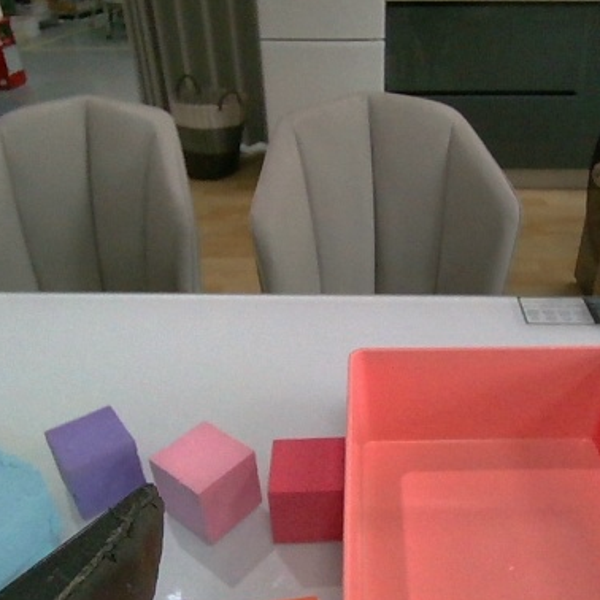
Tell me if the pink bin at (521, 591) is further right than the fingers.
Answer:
yes
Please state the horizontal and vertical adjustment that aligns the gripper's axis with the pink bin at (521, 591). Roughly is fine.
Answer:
Aligning the claw with the pink bin at (521, 591) in gripper coordinates takes 0.11 m to the right and 0.33 m down.
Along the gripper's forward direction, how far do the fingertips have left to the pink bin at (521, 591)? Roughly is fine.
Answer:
The gripper's remaining advance to be level with the pink bin at (521, 591) is 0.26 m.
